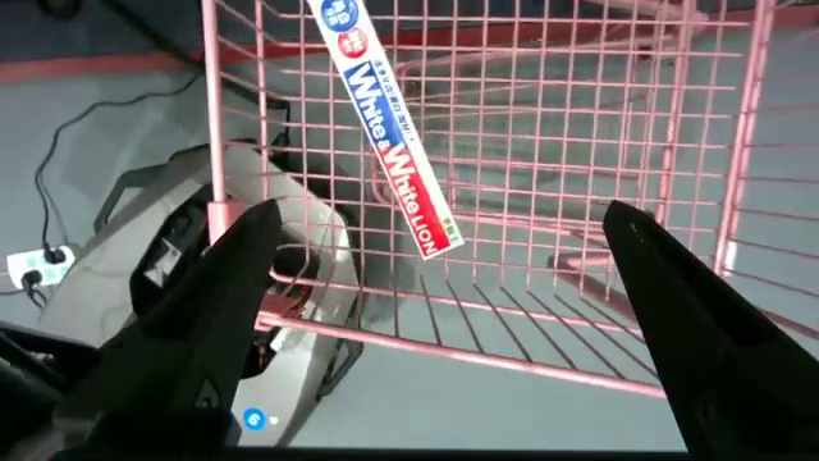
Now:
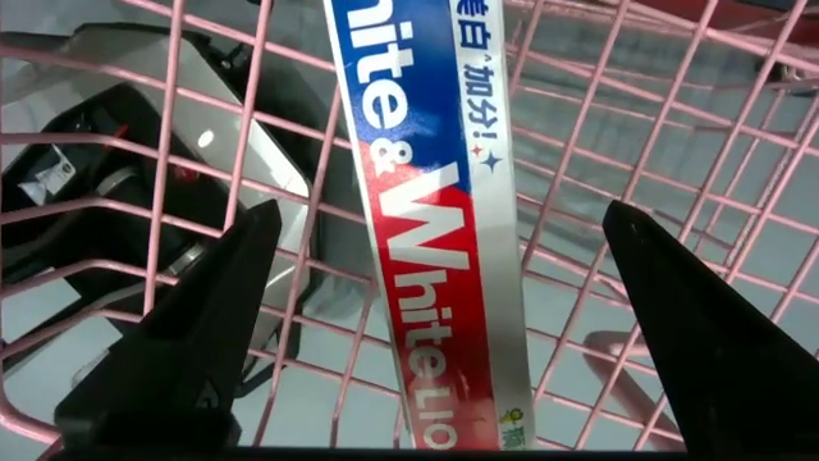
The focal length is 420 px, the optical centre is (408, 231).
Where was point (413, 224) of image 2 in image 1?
[391, 163]
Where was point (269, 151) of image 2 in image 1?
[311, 201]
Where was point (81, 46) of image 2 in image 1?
[175, 168]
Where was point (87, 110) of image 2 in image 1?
[184, 209]
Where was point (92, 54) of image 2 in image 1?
[183, 171]
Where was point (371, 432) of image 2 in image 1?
[437, 409]
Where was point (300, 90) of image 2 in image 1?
[318, 158]
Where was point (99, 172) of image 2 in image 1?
[197, 249]
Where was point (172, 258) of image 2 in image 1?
[258, 297]
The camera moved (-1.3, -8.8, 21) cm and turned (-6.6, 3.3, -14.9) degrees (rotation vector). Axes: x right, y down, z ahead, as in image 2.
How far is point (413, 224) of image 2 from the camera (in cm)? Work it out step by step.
In image 1: (391, 163)
Lens distortion: small
With the camera's turn undone = (391, 163) rotated by (6.6, -3.3, 14.9) degrees = (391, 107)
Parallax in y = 107 - 224 = -117 px
Pixels from centre = 107 - 231 = -124 px
Depth = (focal length × move down - pixels from centre × move ahead) / parallax = (420 × (-8.8) - (-124) × 21) / (-117) = (-3696 - (-2604)) / (-117) = -1092 / (-117) = 9.3 cm
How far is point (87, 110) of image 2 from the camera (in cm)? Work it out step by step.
In image 1: (184, 209)
Lens distortion: small
With the camera's turn undone = (184, 209) rotated by (6.6, -3.3, 14.9) degrees = (167, 95)
Parallax in x = 167 - 87 = 80 px
Pixels from centre = 167 - 408 = -241 px
Depth = (focal length × move right - pixels from centre × move ahead) / parallax = (420 × (-1.3) - (-241) × 21) / 80 = (-546 - (-5061)) / 80 = 4515 / 80 = 56.4 cm
